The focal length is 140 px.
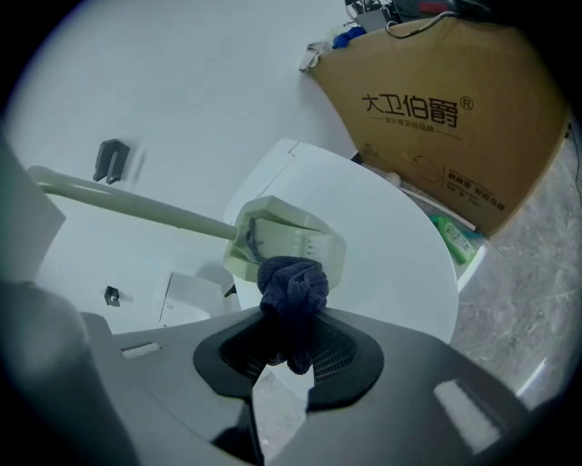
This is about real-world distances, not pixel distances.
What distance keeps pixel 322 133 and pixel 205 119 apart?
0.54 metres

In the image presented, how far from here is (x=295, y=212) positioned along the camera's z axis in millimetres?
150

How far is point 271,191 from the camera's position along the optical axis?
36.1 cm

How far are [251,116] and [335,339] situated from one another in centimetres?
69.1

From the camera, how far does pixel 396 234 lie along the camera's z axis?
14.0 cm

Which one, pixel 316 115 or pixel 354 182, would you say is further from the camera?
pixel 316 115

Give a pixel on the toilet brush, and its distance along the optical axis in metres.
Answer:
(289,243), 0.144 metres

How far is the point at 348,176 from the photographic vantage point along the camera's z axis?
0.21 m

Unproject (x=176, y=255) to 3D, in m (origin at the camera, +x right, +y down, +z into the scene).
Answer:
(-0.706, 0.117, 0.698)

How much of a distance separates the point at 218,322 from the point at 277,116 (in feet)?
2.29

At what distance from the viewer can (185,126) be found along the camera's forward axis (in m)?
0.36

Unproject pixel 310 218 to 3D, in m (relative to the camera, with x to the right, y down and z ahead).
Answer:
(0.022, -0.020, 0.154)

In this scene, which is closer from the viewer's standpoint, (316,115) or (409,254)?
(409,254)

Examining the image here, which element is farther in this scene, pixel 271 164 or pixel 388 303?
pixel 271 164

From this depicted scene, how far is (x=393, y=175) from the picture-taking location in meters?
0.54

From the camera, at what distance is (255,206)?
0.15 metres

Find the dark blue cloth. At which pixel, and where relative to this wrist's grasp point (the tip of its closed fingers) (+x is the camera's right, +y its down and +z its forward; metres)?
[294,284], offset (0.009, -0.020, -0.015)

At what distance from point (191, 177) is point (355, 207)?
0.66m

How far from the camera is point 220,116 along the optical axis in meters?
0.40
